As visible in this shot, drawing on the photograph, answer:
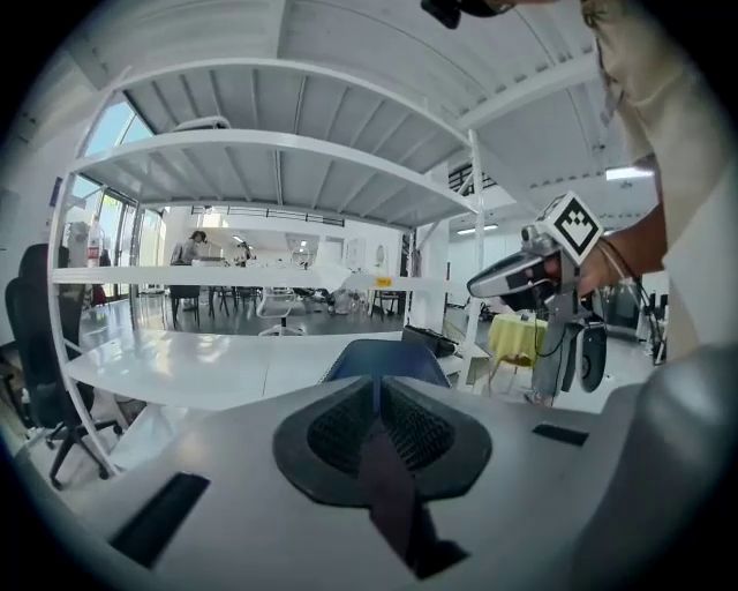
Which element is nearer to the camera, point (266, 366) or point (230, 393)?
point (230, 393)

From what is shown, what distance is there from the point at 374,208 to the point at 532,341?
1.706 m

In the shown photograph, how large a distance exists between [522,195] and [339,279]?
3777 mm

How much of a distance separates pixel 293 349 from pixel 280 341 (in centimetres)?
13.7

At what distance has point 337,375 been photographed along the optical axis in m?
0.495

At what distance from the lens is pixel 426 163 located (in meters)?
1.032

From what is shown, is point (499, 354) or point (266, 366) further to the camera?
point (499, 354)

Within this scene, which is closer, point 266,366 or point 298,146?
point 298,146

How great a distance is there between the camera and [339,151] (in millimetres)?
462

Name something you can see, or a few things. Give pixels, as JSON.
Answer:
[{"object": "dark backpack strap", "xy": [392, 496]}]

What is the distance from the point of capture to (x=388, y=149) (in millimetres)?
932

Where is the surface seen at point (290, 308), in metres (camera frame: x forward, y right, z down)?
(1.678, -0.844, 0.148)

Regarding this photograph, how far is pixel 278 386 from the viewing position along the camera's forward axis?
0.521 meters

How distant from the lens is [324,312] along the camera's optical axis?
11.604 ft

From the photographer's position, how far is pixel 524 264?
0.588 ft

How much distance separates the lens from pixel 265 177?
608 mm

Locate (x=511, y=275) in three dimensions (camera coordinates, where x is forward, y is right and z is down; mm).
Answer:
(189, 178, -24)

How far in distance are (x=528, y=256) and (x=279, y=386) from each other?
2.395ft
